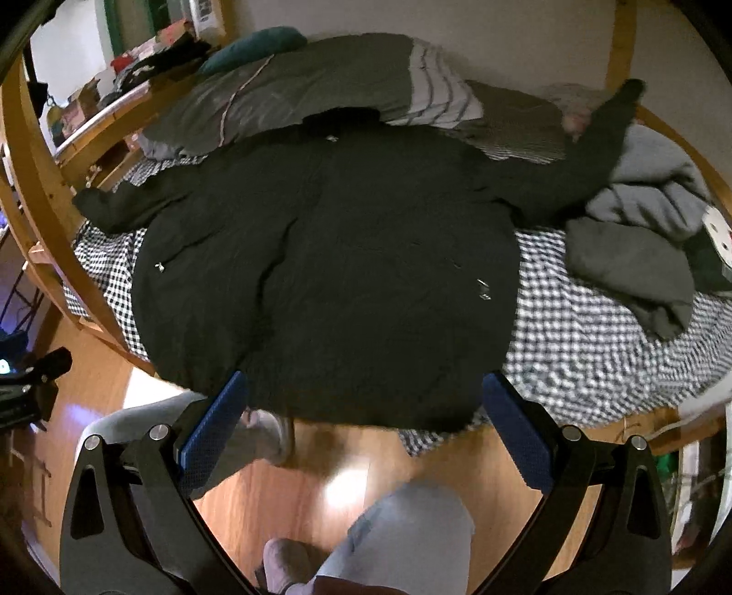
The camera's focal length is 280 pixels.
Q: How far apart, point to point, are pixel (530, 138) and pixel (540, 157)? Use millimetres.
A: 117 millimetres
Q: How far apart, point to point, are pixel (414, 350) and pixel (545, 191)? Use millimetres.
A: 310 millimetres
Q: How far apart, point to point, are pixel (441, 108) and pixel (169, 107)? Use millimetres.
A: 854 millimetres
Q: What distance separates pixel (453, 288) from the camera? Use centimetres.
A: 30.5 centimetres
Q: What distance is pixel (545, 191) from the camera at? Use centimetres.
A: 33.3 centimetres
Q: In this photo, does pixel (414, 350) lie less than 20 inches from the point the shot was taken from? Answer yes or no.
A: yes
